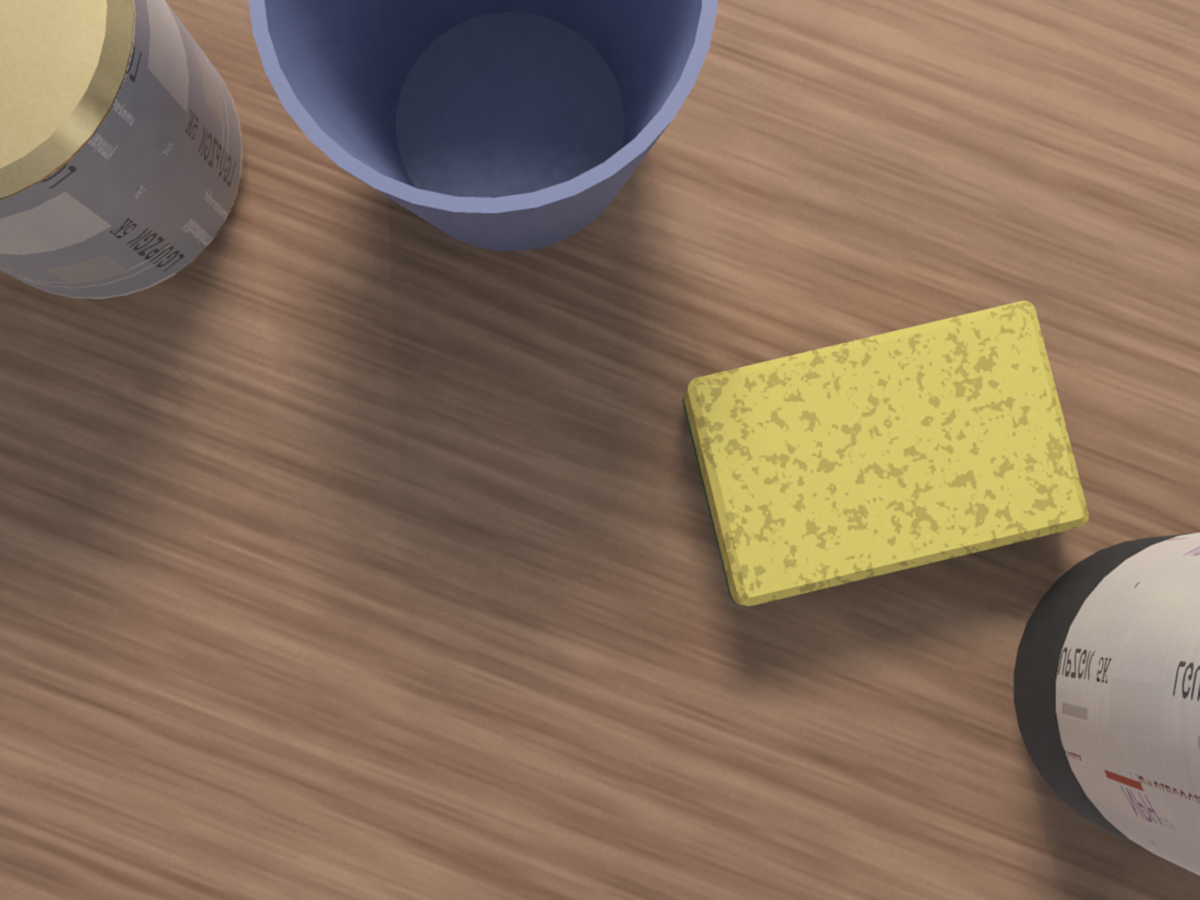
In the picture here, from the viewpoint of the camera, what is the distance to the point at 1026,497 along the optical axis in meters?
0.400

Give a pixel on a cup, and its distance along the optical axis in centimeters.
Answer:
(486,100), 43.2 centimeters

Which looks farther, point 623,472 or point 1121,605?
point 623,472

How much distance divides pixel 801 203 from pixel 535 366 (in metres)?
0.080

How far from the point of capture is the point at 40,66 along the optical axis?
32.5 centimetres

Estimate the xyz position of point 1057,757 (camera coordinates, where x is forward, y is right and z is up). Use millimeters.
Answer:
(393, 106, -71)

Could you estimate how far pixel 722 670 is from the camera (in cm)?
42.5

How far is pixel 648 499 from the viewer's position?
0.428 metres

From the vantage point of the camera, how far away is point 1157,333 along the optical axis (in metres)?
0.432

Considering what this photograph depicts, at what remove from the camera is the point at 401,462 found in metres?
0.429

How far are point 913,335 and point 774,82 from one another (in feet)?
0.266

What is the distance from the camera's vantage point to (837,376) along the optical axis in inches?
15.83

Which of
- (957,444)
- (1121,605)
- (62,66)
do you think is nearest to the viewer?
(62,66)

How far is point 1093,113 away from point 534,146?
0.143 m

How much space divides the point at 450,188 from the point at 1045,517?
167 mm

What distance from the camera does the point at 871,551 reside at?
0.399 meters

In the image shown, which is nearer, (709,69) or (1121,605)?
(1121,605)

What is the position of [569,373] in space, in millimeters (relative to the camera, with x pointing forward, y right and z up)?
(431, -8, 19)
